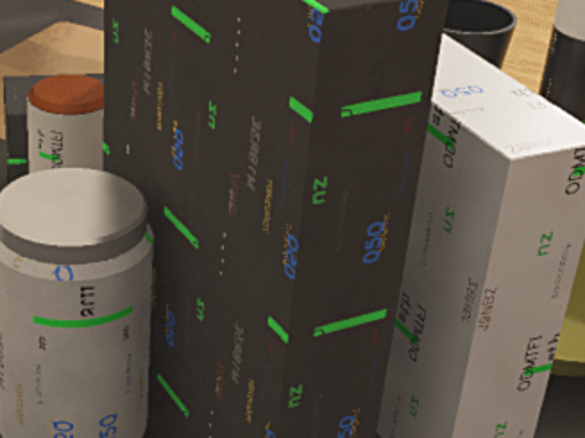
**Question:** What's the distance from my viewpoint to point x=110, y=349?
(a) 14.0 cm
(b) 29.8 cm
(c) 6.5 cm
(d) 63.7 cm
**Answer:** d

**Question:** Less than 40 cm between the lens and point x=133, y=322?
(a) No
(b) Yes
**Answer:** a

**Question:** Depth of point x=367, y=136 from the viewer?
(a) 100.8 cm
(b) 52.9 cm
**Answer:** b

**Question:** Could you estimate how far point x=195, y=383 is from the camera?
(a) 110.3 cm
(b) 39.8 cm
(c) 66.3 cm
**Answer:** c

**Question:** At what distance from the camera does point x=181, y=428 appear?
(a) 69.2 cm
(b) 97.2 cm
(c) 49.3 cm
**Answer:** a

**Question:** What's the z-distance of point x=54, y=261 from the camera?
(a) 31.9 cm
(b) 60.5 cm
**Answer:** b

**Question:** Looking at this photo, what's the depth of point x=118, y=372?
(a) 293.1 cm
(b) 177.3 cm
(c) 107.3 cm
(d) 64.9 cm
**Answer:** d

